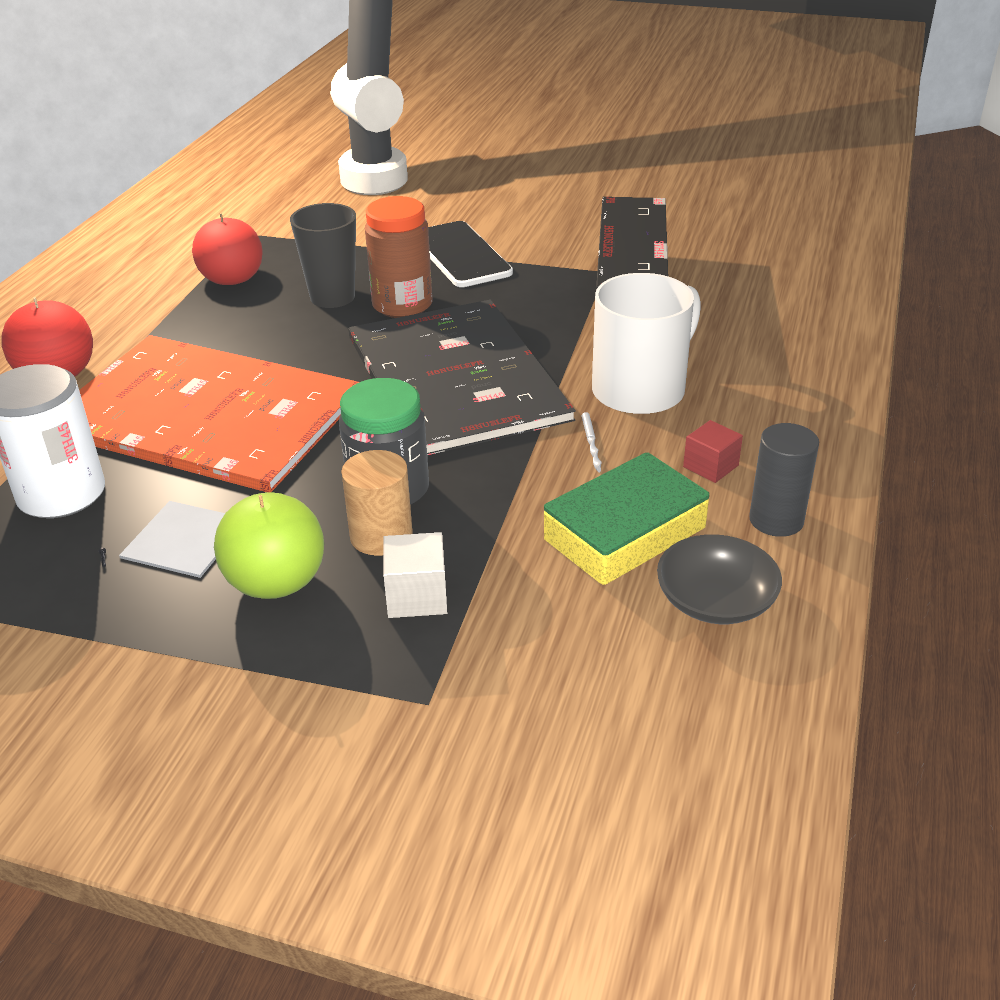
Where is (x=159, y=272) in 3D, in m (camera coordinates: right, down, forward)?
(-0.388, -0.259, 1.314)

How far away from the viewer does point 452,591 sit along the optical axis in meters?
0.889

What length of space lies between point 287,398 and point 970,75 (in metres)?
3.588

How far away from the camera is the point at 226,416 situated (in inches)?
41.81

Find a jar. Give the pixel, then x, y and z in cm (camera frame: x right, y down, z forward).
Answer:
[398,256], at (-10.3, -24.7, 117.1)

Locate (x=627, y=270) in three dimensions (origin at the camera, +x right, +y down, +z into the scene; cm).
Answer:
(12.7, -22.8, 114.7)

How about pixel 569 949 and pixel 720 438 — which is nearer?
pixel 569 949

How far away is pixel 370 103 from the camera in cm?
140.2

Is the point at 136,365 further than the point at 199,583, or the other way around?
the point at 136,365

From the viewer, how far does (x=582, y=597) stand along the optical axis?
88.1 cm

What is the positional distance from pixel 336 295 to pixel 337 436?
24.2 cm

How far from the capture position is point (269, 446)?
102.4cm

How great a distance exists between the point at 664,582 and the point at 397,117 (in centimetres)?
81.5

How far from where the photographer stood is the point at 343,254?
1.204m

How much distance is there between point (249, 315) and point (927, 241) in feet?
8.663

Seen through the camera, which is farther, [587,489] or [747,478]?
[747,478]

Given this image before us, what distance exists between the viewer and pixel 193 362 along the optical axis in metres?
1.137

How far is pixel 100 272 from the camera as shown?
131.7cm
